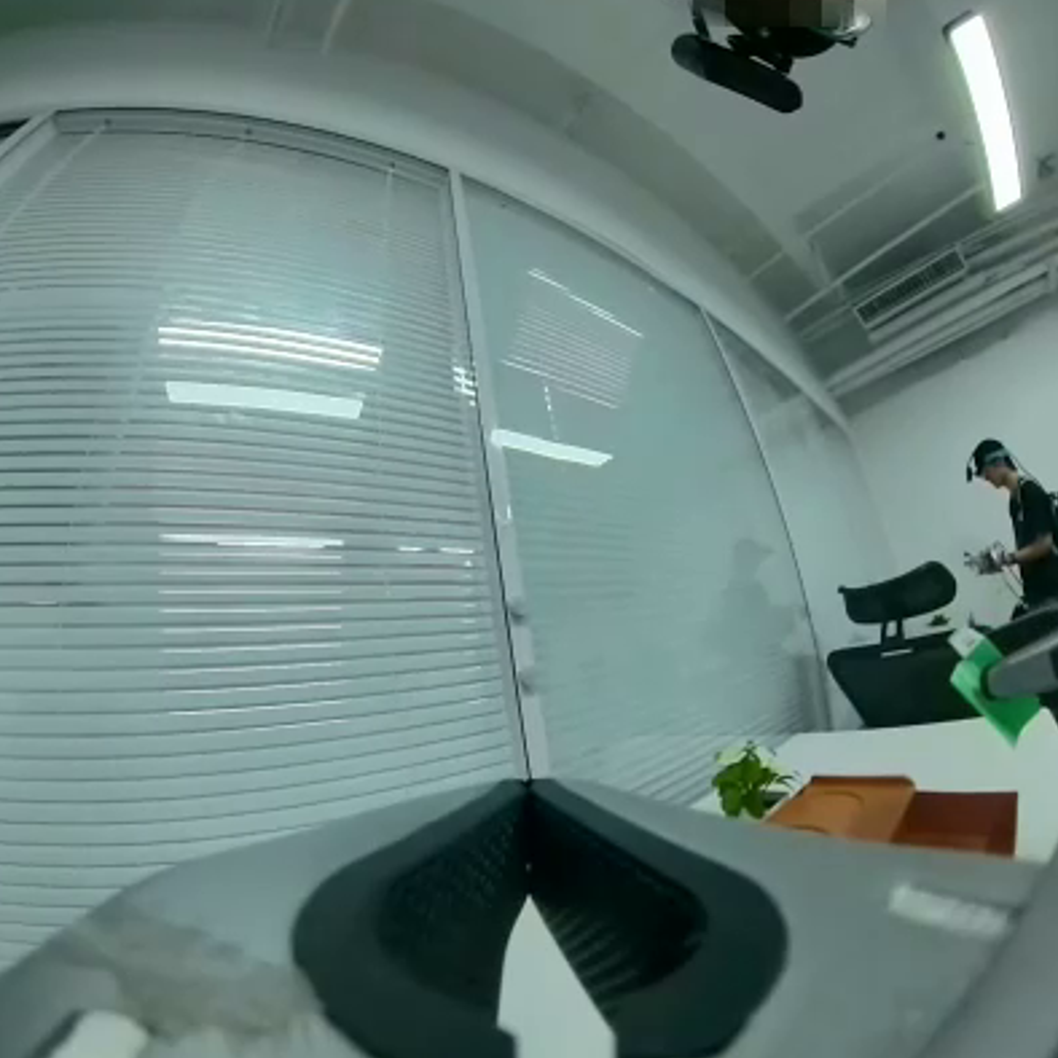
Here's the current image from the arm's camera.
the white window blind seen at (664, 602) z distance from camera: 73.2 cm
